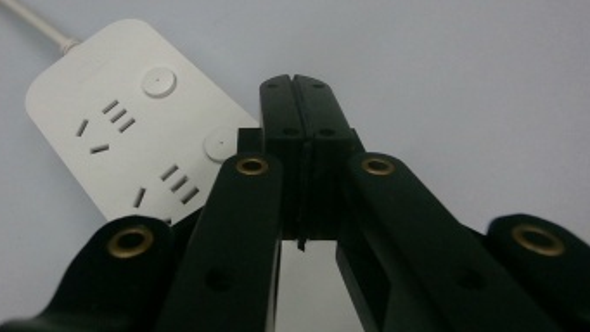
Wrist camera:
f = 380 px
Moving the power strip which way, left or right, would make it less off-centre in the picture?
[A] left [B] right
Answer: B
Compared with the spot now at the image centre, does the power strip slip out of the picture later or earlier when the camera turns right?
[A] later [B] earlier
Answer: B
